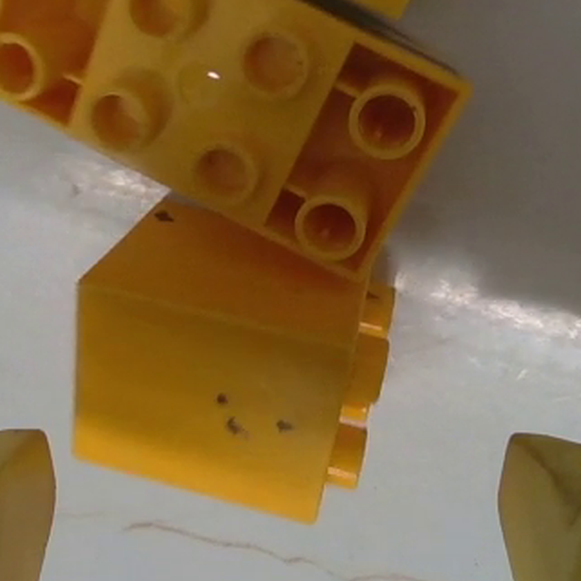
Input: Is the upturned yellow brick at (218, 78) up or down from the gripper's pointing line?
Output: Up.
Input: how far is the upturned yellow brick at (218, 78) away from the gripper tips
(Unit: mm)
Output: Roughly 52 millimeters.
